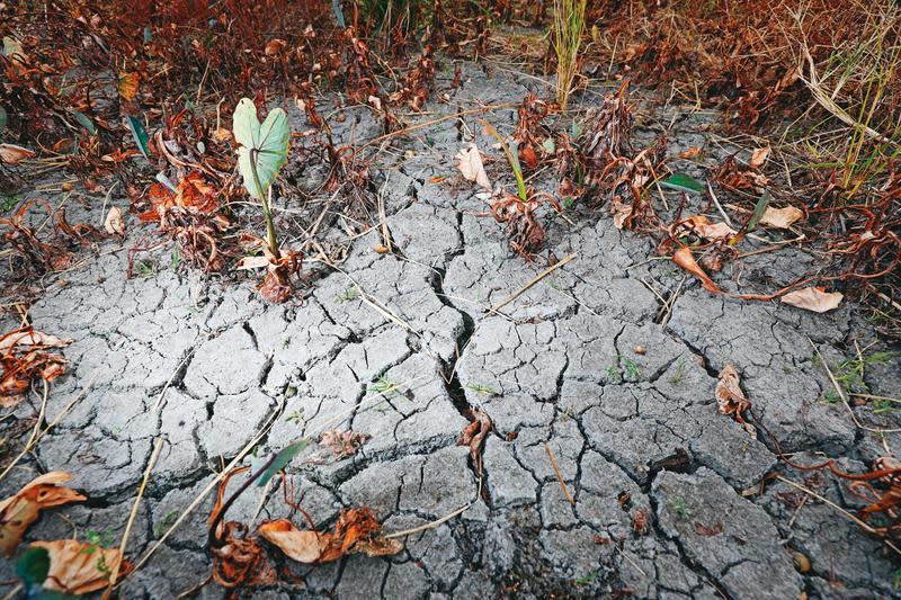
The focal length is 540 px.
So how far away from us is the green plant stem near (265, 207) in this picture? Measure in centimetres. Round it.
It's about 64 centimetres away.
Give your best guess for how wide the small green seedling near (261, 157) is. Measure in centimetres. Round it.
Around 6 centimetres, I'd say.
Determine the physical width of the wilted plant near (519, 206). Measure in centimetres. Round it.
Around 9 centimetres across.
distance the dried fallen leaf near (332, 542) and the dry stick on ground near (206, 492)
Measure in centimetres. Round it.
Approximately 14 centimetres.
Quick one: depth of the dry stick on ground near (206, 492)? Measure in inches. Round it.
The dry stick on ground near (206, 492) sits about 21 inches away.
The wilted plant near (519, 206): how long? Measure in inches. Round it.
8 inches or so.
